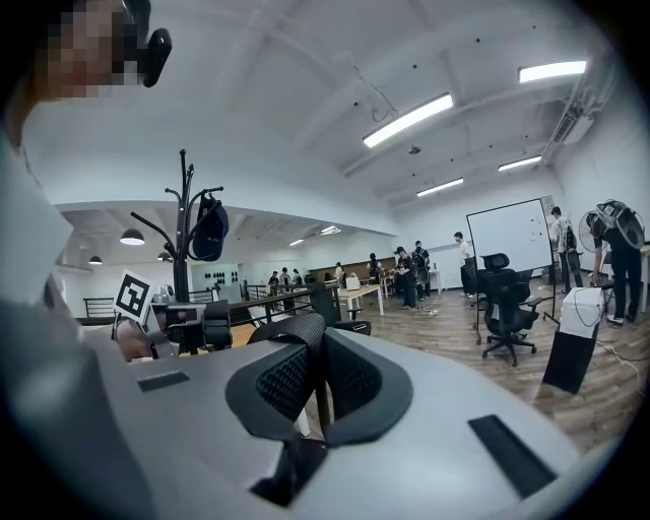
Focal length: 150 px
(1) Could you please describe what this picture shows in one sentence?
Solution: A wide-angle view from a gripper with dark jaws shows a large white-walled room with a wooden floor, where several people are standing among desks, office chairs, a whiteboard and a coat stand.
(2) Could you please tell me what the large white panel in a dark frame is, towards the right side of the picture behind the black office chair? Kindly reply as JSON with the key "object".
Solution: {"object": "whiteboard"}
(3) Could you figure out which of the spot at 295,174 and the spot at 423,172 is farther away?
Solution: The spot at 423,172
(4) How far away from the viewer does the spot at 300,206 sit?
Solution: About 2.39 m
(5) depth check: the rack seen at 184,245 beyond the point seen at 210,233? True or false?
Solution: False
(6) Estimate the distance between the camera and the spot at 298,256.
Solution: About 5.95 m
